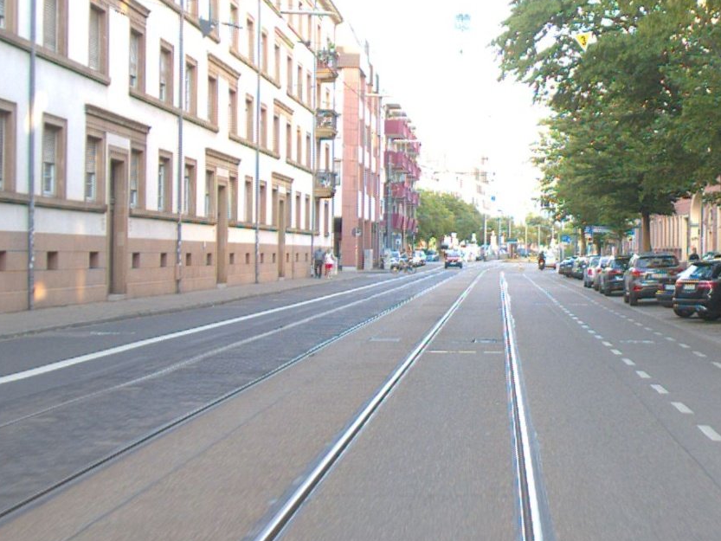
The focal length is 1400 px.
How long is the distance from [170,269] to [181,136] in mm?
4223

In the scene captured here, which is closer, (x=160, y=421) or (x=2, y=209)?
(x=160, y=421)

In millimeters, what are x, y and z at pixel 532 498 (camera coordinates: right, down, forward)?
(1061, 1341, 8579)

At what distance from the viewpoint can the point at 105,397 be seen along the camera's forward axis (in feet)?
47.0

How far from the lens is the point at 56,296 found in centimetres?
3363

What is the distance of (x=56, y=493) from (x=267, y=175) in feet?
179

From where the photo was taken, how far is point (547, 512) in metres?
7.94

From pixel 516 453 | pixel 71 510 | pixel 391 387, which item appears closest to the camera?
pixel 71 510

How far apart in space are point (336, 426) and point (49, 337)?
13299 millimetres

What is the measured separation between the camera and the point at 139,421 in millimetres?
12329

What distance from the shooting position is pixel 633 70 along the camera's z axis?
3521 cm

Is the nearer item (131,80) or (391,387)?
(391,387)

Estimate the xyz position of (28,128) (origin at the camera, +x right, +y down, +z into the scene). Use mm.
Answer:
(-7194, -2970, 31630)

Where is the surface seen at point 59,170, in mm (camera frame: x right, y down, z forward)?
(-7105, -2277, 34335)

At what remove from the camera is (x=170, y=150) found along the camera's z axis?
4474cm

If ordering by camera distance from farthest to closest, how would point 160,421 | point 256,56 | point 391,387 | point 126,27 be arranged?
point 256,56 → point 126,27 → point 391,387 → point 160,421

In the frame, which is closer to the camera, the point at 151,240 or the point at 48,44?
the point at 48,44

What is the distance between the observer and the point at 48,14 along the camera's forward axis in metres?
33.0

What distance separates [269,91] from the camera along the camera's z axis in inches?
2492

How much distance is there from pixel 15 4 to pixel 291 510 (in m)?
24.7

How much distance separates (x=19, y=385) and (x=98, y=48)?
75.6ft

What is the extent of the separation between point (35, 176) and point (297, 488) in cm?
2422

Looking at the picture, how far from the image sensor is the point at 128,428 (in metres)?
11.9
